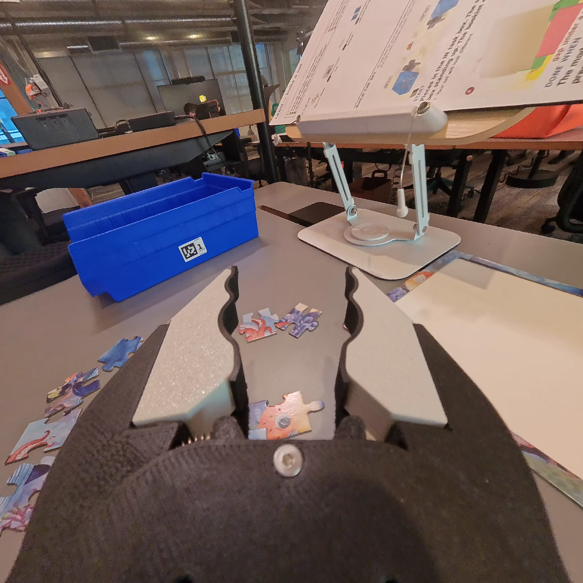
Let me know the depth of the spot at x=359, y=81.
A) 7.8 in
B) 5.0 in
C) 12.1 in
C
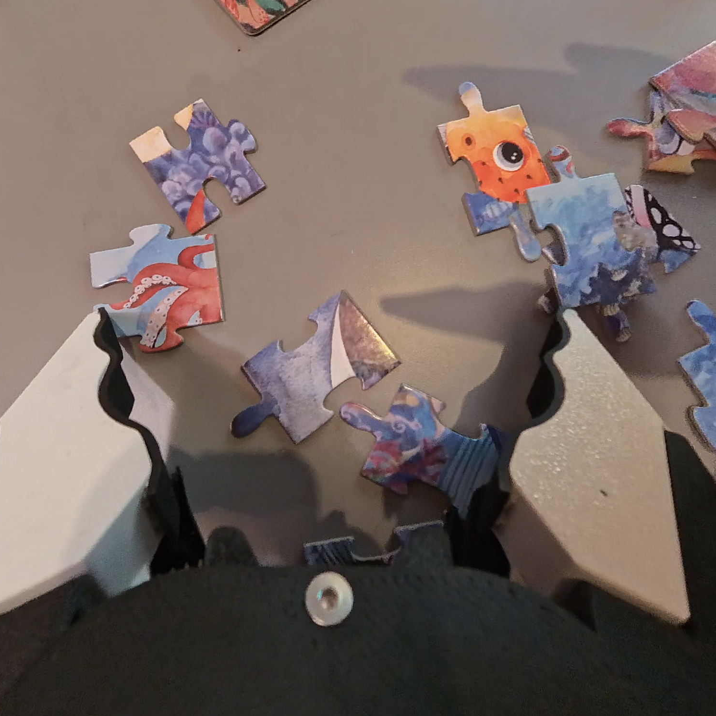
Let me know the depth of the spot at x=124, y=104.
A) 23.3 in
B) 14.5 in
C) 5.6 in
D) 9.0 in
C
